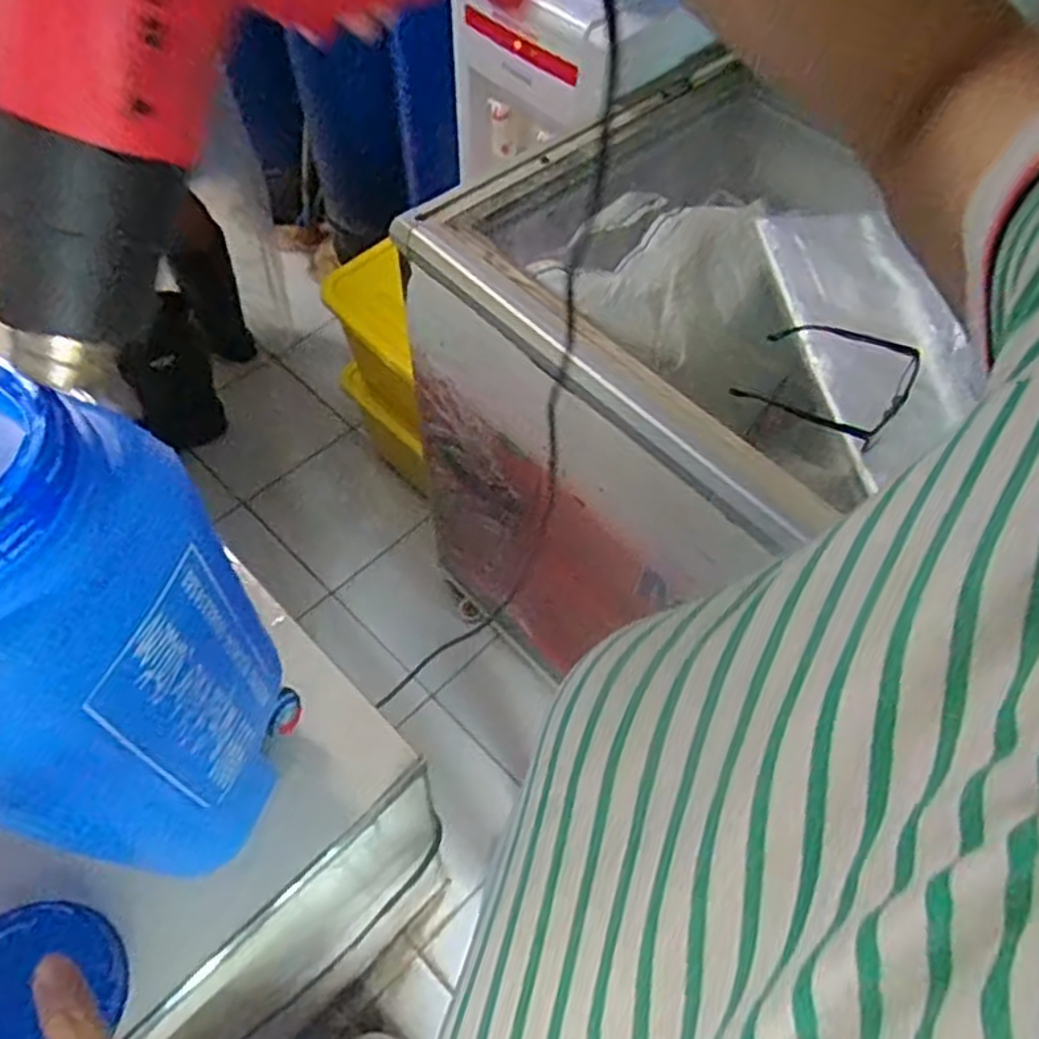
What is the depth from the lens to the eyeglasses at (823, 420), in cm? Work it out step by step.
Edges: (766, 337), (910, 394)
True span parallel to the image plane ≈ 15.6 cm
Span in the image = √((910 − 766)² + (394 − 337)²) = 155 px
Focal length ≈ 790 px
Distance from the camera = focal length × true span / span in the image = 790 × 15.6 / 155 = 79.5 cm
